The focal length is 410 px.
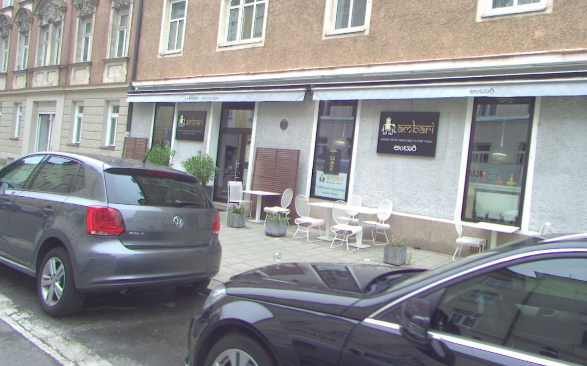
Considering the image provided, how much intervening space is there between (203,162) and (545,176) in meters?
7.65

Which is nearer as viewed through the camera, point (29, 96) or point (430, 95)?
point (430, 95)

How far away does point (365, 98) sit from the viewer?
9.12 metres

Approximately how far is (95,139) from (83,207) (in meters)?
14.8

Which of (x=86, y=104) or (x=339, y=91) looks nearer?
(x=339, y=91)

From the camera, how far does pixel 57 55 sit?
20.1 meters

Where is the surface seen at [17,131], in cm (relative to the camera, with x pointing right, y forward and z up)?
(-1418, 2275, 258)

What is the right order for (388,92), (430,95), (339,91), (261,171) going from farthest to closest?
1. (261,171)
2. (339,91)
3. (388,92)
4. (430,95)

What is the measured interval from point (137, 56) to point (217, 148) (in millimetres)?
5332

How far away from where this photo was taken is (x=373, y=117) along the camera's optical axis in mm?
9343

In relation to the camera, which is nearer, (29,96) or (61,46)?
(61,46)

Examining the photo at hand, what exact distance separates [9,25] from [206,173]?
19.5m

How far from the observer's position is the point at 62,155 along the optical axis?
18932 mm

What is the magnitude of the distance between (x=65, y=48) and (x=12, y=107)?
6063mm

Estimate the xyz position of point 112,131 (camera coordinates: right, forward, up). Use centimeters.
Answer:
(-717, 1724, 201)

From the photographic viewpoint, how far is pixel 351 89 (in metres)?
9.37

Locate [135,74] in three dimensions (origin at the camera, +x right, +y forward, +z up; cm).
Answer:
(-570, 1556, 379)

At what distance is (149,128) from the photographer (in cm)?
1498

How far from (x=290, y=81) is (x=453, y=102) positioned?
14.7ft

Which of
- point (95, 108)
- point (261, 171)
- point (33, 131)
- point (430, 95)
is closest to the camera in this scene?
point (430, 95)

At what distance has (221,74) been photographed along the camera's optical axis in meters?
12.7

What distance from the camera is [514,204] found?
25.3ft

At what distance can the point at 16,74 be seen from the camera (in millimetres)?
22565
